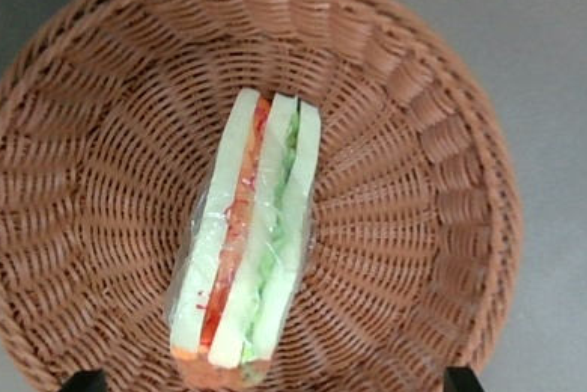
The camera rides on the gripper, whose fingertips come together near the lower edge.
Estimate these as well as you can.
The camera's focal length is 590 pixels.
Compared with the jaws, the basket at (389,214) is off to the right.
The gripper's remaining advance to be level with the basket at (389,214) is 18.3 cm.
